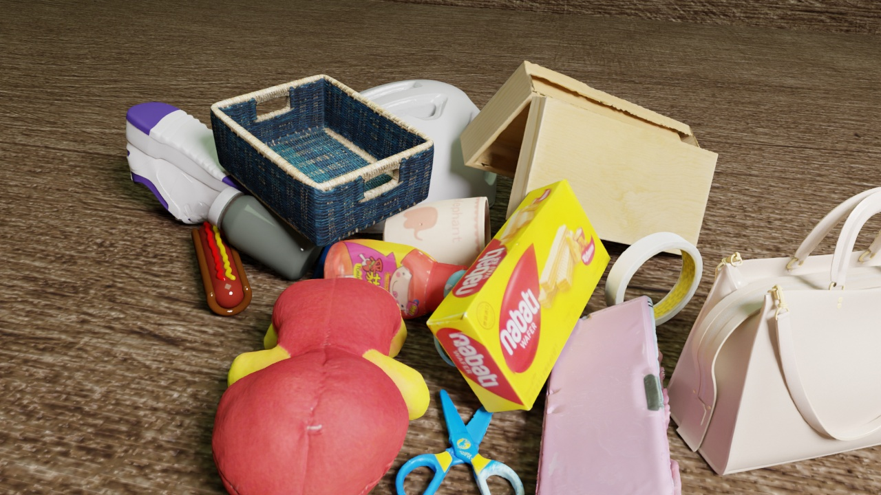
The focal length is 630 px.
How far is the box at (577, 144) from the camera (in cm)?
68.4
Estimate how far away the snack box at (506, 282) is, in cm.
51.7
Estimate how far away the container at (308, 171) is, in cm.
63.4
